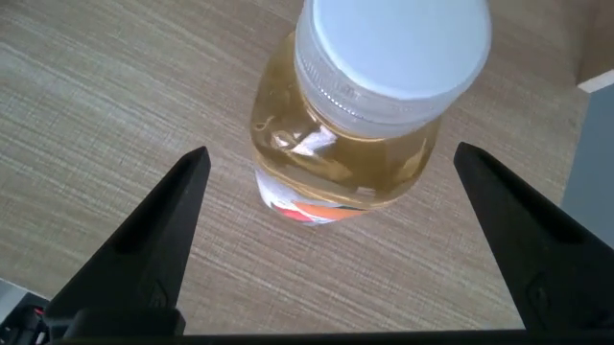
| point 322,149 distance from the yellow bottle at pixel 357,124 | 1.5cm |
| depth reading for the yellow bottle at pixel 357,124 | 7.1cm |
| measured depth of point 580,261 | 6.8cm |
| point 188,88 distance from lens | 23.5cm |
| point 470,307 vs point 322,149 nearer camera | Point 322,149 |
